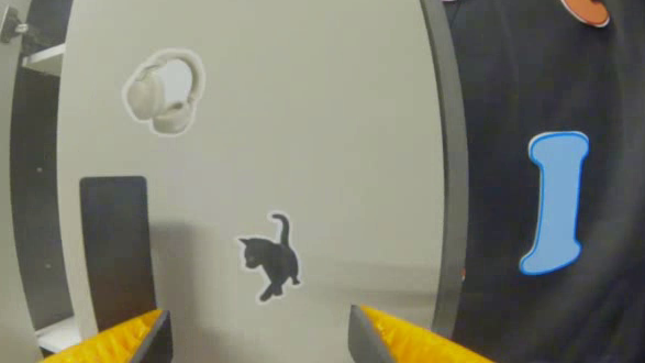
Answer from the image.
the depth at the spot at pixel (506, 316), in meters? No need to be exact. Approximately 0.62 m.
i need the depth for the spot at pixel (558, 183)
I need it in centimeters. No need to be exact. Approximately 58 cm.
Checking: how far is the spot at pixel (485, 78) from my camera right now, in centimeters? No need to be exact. Approximately 58 cm.
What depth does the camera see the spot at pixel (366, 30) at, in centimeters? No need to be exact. Approximately 22 cm.
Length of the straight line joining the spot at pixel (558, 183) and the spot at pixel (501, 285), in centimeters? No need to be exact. Approximately 25 cm.
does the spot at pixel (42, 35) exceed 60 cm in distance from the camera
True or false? False.
